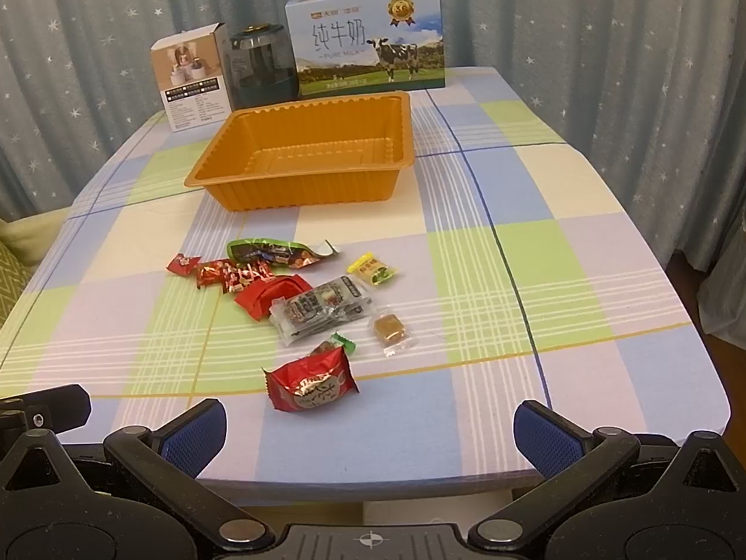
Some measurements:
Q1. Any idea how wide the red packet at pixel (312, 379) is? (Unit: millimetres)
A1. 39 millimetres

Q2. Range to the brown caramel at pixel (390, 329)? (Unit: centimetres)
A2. 36.7 centimetres

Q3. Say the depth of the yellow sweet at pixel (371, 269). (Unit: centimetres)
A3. 42.1 centimetres

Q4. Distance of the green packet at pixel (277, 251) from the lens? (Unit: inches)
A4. 17.2 inches

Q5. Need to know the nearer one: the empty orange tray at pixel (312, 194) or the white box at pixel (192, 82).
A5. The empty orange tray

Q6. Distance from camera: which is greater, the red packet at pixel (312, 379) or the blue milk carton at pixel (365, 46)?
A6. The blue milk carton

